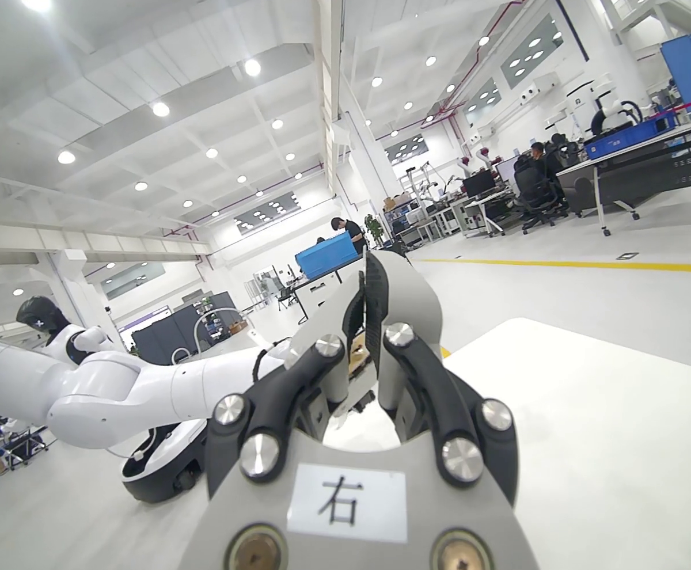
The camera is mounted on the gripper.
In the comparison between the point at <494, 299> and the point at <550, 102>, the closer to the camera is the point at <494, 299>.
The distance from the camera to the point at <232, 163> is 506 cm.
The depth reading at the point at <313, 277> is 229 cm.
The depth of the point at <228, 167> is 511 cm.
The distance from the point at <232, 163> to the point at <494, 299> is 502 cm.
